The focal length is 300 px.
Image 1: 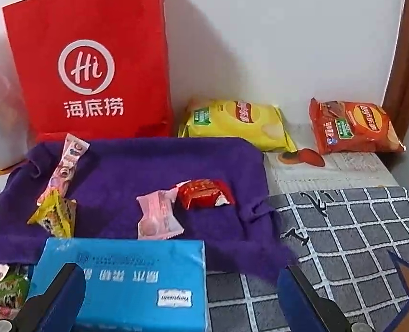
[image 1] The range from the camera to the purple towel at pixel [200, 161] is 441 mm.
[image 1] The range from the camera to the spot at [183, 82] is 519 mm.
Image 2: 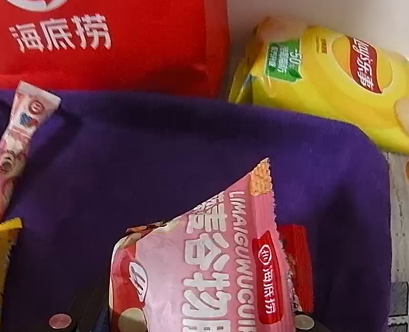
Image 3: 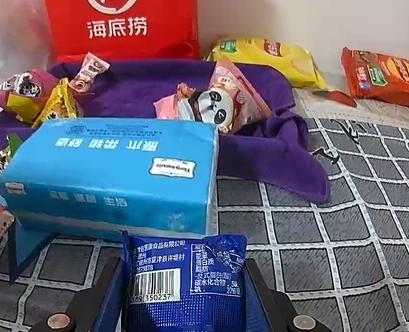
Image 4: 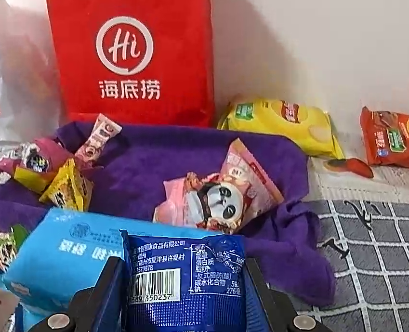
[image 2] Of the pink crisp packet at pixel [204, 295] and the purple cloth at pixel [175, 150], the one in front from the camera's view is the pink crisp packet.
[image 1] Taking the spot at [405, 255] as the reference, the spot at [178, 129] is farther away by 209 mm.
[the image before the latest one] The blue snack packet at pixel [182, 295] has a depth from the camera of 95 mm.
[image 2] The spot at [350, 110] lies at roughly 202 mm from the camera.
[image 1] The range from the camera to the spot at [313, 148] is 504 mm.
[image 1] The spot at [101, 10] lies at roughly 327 mm from the camera.
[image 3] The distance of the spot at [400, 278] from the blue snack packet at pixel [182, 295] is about 180 mm.
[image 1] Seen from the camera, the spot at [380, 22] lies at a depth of 457 mm.
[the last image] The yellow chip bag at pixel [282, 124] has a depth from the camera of 423 mm.
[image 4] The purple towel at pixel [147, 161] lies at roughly 399 mm from the camera.
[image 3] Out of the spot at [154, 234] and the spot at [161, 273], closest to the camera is the spot at [161, 273].
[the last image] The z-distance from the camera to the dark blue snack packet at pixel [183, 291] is 95 mm.
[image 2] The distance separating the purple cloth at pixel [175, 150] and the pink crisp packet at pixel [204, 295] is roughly 156 mm.
